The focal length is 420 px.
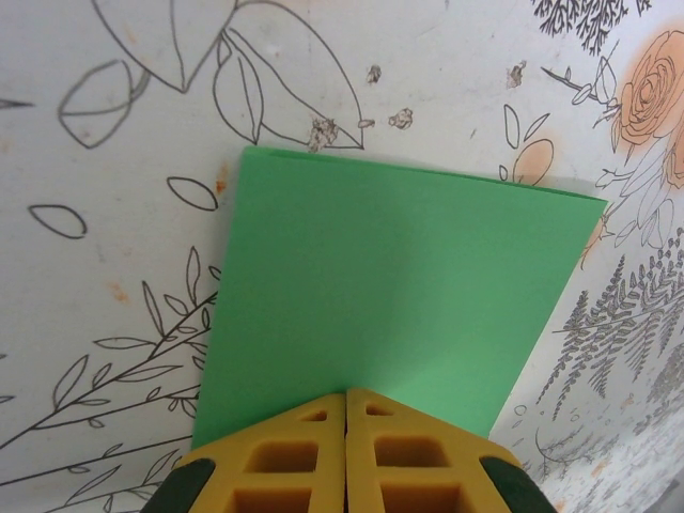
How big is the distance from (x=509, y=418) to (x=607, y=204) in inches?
3.15

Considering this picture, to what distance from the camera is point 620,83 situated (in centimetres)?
9.4

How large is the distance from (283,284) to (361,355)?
0.028 meters

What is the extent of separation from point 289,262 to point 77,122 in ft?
0.112

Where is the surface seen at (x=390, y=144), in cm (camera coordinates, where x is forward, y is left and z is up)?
(6.9, -0.9, 1.8)

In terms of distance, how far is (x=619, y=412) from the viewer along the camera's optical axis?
8.84 inches

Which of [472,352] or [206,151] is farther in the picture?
[472,352]

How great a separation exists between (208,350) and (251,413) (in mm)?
19

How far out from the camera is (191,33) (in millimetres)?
48

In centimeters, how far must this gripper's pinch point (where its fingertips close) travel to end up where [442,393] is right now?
3.3

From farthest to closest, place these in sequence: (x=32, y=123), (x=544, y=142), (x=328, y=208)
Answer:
(x=544, y=142), (x=328, y=208), (x=32, y=123)

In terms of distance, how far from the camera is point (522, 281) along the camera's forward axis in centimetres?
10.7

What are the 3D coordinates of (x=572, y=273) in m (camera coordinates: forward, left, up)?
(0.123, -0.069, -0.005)

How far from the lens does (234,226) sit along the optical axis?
6.1 cm

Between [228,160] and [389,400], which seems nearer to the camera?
[228,160]

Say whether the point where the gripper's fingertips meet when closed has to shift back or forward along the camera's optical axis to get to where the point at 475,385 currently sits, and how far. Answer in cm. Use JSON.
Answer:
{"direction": "forward", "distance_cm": 2.6}

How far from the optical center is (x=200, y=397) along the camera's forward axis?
7.2 cm

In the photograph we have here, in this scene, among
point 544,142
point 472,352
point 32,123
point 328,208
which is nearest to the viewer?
point 32,123

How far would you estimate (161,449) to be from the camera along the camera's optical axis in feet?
0.239

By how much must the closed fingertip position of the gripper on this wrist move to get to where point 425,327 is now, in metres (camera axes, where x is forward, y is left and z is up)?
(0.001, -0.018, 0.019)

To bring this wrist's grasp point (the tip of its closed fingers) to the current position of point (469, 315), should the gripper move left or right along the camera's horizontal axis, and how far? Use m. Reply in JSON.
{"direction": "right", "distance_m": 0.030}

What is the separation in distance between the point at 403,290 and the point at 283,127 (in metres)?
0.042

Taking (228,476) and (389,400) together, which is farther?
(389,400)

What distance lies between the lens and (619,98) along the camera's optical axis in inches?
3.79

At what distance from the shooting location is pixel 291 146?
2.38 inches

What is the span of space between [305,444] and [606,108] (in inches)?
3.83

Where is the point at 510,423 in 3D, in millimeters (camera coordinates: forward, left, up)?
(151, -62, -60)
